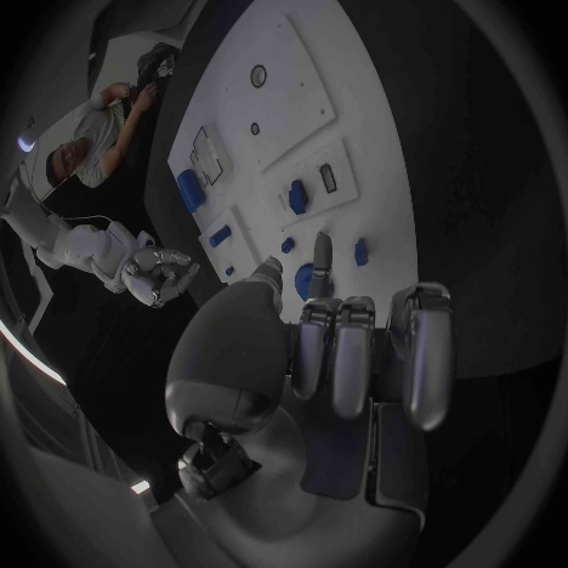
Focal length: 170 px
[request] How much further from the lens than the spot at pixel x=376, y=123 is the spot at pixel x=384, y=213, in metres?
[reply] 0.039
[request] What depth does the camera see the spot at pixel x=340, y=267 at, in metres?
[reply] 0.209
[request] What's the depth to the spot at pixel x=409, y=220, in metres?
[reply] 0.135
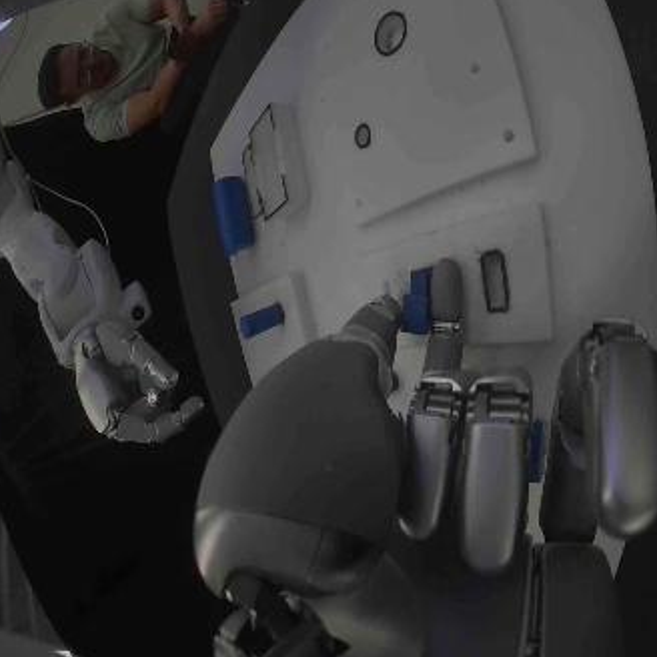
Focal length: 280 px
[request] How much further from the lens than the spot at pixel x=501, y=253 is the spot at pixel x=373, y=263, in metres?
[reply] 0.058
[request] What depth does the camera see the spot at pixel x=221, y=263 at, in metres?
[reply] 0.374
[request] What's the depth to the spot at pixel x=493, y=175, in metres?
[reply] 0.104
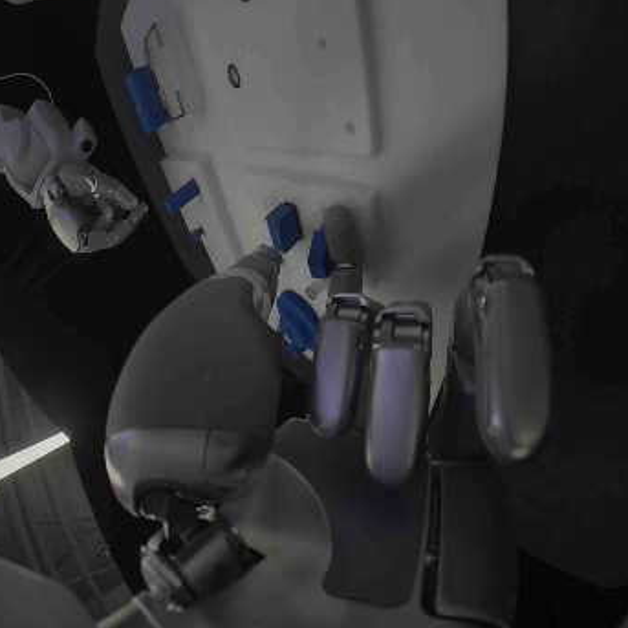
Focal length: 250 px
[request] How much further from the lens than the spot at pixel x=156, y=116 is the spot at pixel x=185, y=255, in metres?
[reply] 0.389
[request] What depth does the camera see the spot at pixel x=389, y=160 at, in metres?
[reply] 0.100
[request] What's the depth to the spot at pixel x=220, y=50, in metres?
[reply] 0.108
